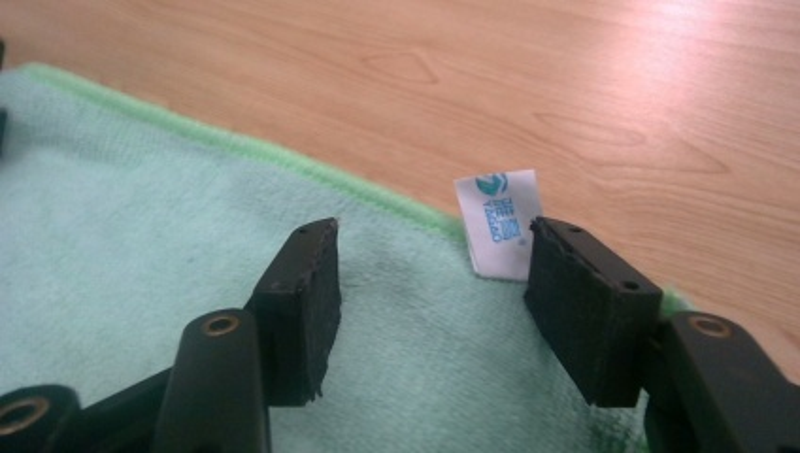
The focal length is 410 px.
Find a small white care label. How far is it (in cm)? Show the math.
Position in the image: (499, 195)
Opposite edges: (494, 174), (514, 280)
Size in the image = sqrt((514 - 494)^2 + (280 - 174)^2) = 108 px
Actual size: about 2.6 cm
Distance = focal length * actual size / size in the image = 410 * 2.6 / 108 = 9.9 cm
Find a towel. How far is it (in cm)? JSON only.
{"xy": [153, 202], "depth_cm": 11.0}
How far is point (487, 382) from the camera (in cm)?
8.2
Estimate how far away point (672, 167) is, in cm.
13.0
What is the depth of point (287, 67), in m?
0.161
